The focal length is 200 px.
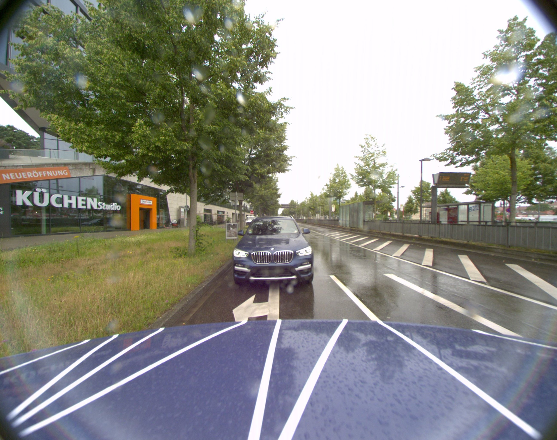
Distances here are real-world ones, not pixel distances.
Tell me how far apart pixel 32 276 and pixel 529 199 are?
4387 centimetres

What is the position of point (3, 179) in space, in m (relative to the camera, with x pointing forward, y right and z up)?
(11.76, -16.60, 2.58)

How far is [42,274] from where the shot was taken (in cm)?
487

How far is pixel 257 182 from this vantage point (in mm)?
16311

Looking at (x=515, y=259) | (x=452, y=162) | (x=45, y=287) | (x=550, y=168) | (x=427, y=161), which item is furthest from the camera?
(x=550, y=168)

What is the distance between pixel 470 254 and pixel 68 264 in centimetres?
1383

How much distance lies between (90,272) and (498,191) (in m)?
28.6

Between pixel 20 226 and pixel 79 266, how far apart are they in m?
20.6

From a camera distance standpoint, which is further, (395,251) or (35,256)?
(395,251)

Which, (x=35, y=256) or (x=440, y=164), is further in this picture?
(x=440, y=164)

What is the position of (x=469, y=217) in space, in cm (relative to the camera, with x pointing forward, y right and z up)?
(2104, 2045, 53)

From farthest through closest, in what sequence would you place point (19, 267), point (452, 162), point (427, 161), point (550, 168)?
point (550, 168)
point (427, 161)
point (452, 162)
point (19, 267)

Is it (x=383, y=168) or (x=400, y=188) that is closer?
(x=383, y=168)

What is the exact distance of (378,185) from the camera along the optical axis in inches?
662

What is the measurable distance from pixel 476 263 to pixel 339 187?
18532 mm

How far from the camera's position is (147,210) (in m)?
24.6

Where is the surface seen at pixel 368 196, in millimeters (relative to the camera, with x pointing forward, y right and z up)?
(65821, 29909, 8774)

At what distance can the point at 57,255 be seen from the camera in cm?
738

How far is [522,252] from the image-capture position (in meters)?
6.73

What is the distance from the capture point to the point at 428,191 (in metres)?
26.3

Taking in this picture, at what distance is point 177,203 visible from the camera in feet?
103

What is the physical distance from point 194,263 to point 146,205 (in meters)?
21.6

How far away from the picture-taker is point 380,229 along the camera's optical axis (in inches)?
609
